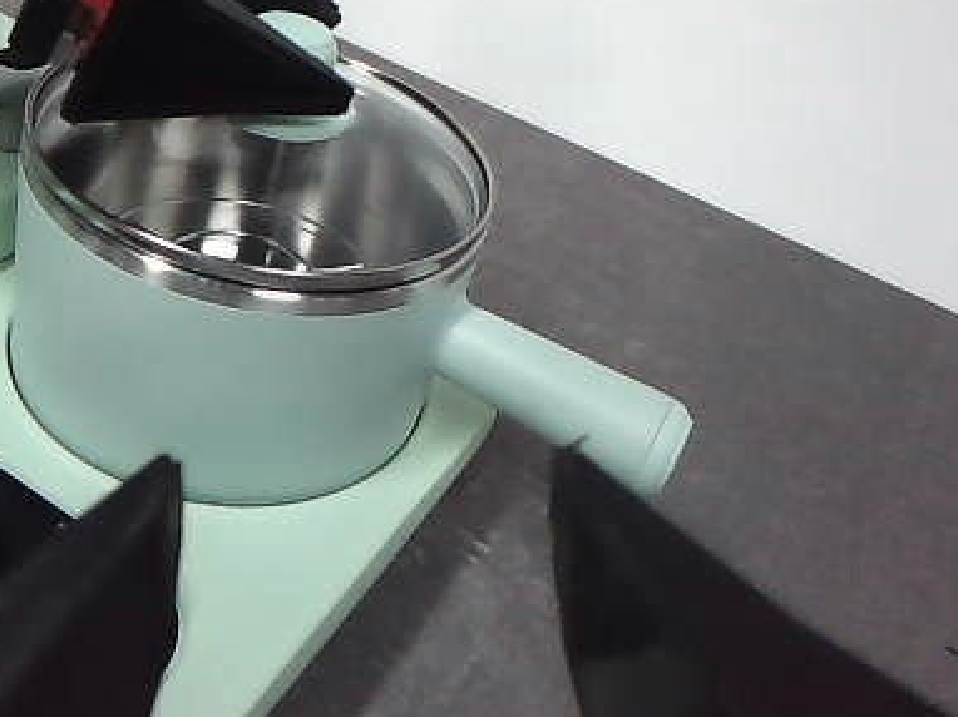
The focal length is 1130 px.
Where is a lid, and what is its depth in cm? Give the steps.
Location: (412, 179)
Edges: (28, 180), (490, 180)
Size in the image = 490 − 28 = 462 px
True size ≈ 15.1 cm
Depth = focal length × true size ÷ size in the image = 1130 × 15.1 ÷ 462 = 36.9 cm
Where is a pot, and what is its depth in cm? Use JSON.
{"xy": [239, 287], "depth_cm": 31.6}
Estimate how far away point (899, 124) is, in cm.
67.7
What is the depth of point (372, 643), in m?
0.40
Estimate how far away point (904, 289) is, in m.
0.71
